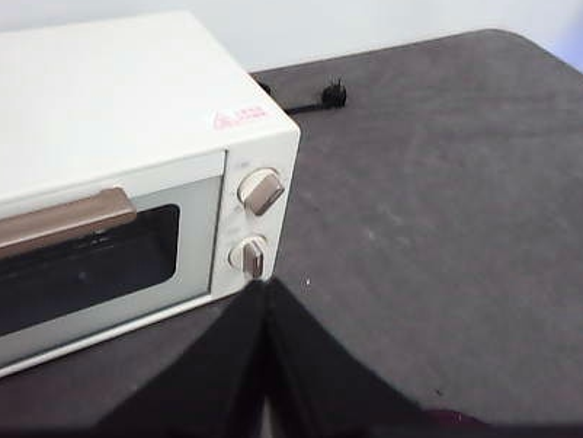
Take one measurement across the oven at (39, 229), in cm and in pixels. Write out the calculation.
Physical size ≈ 26.7 cm
Edge pixels: (13, 32), (57, 357)
Size in the image = √((57 − 13)² + (357 − 32)²) = 328 px
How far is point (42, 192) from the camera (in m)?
0.413
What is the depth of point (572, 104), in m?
0.992
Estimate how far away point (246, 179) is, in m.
0.505
